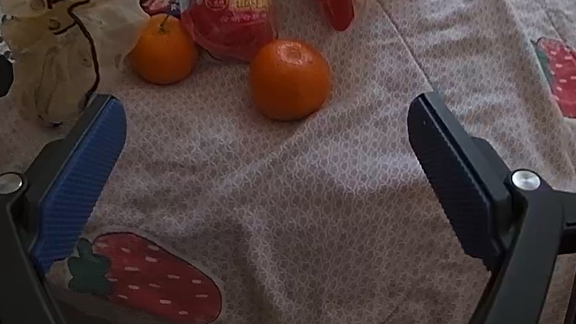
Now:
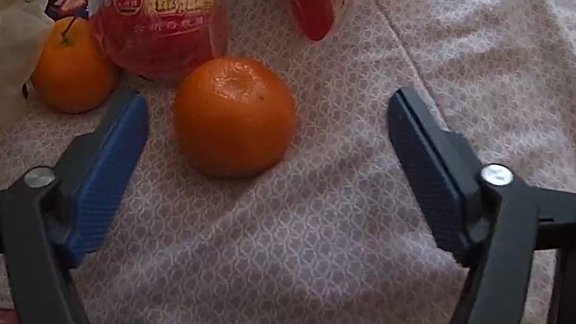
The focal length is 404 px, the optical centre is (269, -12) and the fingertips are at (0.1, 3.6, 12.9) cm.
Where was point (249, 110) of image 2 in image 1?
[305, 71]
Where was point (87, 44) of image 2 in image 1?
[179, 32]
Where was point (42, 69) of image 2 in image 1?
[140, 51]
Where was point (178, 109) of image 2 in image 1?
[253, 74]
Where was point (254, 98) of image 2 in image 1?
[307, 64]
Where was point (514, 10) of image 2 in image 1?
[482, 11]
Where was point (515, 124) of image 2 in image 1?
[481, 88]
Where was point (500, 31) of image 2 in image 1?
[471, 26]
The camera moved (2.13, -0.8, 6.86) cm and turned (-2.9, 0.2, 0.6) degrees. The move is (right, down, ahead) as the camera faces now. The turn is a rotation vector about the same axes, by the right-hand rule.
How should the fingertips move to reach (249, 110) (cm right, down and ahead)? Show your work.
Same point in image 1: (305, 71)
Lens distortion: small
With the camera's turn undone = (305, 71) rotated by (2.9, -0.2, -0.6) degrees = (304, 49)
Parallax in y = 49 - 110 = -61 px
Pixels from centre = 49 - (-12) = 61 px
Depth = (focal length * move down - pixels from centre * move ahead) / parallax = (404 * (-0.8) - 61 * 6.86) / (-61) = (-323.2 - 418.46) / (-61) = -741.66 / (-61) = 12.2 cm
Right of the camera = (x - centre x) * depth / focal length = (249 - 269) * 12.2 / 404 = -0.6 cm
Down from the camera = (y - centre y) * depth / focal length = (110 - (-12)) * 12.2 / 404 = 3.7 cm
Offset = (right, down, depth) - fingertips = (-0.6, 3.7, 12.2) - (0.1, 3.6, 12.9) = (-0.7, 0.1, -0.7) cm
Between the fingers? yes
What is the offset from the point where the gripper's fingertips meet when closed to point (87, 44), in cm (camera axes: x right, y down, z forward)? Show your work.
Same point in image 1: (179, 32)
Lens distortion: too large to triangulate
Depth ~ 14.2 cm
Right of the camera ~ -6.9 cm
Down from the camera ~ 2.1 cm
Offset = (right, down, depth) - fingertips = (-6.9, 2.1, 14.2) - (0.1, 3.6, 12.9) = (-7.0, -1.5, 1.3) cm
Between the fingers? no
